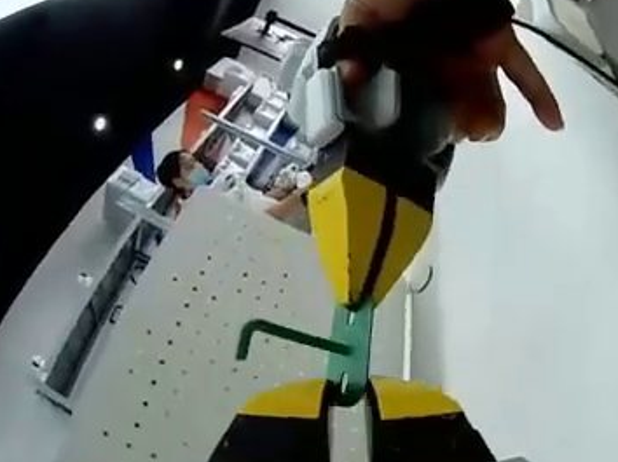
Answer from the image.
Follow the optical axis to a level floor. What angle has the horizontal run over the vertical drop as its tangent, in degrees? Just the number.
81
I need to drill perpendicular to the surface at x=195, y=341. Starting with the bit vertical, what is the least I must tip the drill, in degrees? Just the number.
90
